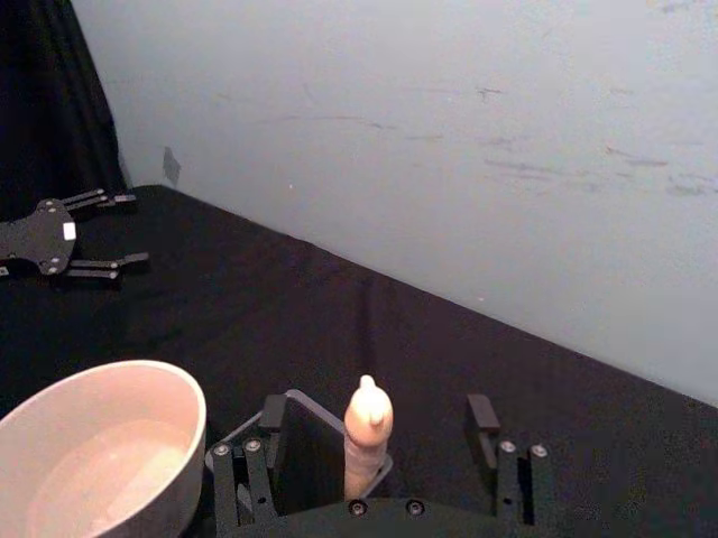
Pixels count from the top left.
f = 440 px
The distance from the camera to the point at [677, 254] is 12.9 inches.
Looking at the point at [318, 35] and the point at [688, 269], what sits nearer the lens is the point at [688, 269].
In camera coordinates, the point at [654, 268] has a depth of 13.4 inches.
The camera sees the point at [692, 186] at a depth of 11.9 inches.
The point at [441, 167] has a depth from the camera of 16.9 inches.
The estimated depth of the point at [120, 167] from the camera is 37.6 inches.
